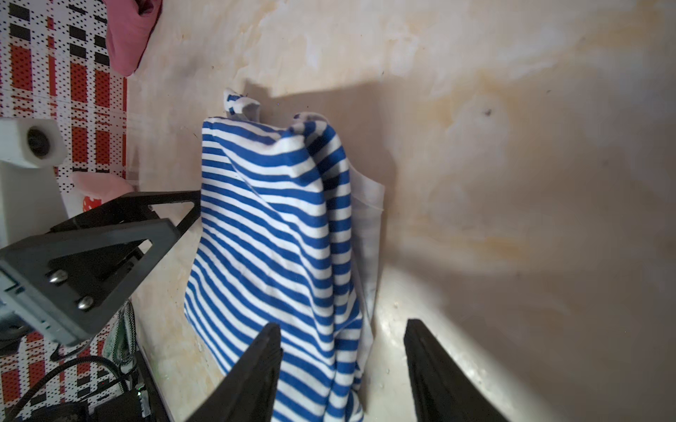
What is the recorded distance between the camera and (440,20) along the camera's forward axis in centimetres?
10.5

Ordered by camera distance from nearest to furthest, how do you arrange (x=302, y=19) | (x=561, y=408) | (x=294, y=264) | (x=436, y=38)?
(x=561, y=408)
(x=436, y=38)
(x=294, y=264)
(x=302, y=19)

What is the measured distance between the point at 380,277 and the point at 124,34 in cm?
50.8

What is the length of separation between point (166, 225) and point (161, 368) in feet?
1.107

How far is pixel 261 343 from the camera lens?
0.086 meters

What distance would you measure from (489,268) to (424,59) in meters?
0.090

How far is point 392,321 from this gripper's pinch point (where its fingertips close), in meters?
0.037

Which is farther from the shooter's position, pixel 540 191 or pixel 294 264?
pixel 294 264

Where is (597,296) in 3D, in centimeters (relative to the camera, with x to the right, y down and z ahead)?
(8.3, 2.6, 7.6)

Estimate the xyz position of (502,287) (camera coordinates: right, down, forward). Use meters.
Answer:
(0.064, 0.029, 0.092)

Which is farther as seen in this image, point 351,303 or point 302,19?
point 302,19

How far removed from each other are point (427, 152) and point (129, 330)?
25.99 inches

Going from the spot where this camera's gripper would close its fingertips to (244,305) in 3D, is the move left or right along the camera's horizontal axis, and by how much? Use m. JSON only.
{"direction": "left", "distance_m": 0.064}

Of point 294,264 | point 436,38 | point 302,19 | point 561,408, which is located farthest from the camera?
point 302,19

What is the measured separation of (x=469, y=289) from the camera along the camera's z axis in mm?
99

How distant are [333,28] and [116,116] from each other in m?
0.648

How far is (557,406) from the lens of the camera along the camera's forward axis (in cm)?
8.2

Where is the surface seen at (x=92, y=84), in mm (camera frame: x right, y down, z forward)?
(-521, -246, 501)

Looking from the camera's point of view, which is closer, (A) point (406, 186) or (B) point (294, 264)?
(A) point (406, 186)

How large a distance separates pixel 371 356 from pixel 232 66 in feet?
0.810

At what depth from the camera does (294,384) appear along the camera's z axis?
129 mm

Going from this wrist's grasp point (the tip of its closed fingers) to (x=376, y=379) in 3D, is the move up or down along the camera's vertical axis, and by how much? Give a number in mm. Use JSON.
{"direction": "down", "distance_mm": 35}

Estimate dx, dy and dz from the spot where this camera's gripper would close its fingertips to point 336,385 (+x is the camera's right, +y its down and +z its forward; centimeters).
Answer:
(-0.2, 3.3, 2.5)

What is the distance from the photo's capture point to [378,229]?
122 mm

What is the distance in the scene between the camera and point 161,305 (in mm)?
369

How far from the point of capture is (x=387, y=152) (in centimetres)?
12.1

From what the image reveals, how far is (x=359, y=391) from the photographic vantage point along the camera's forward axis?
0.134 meters
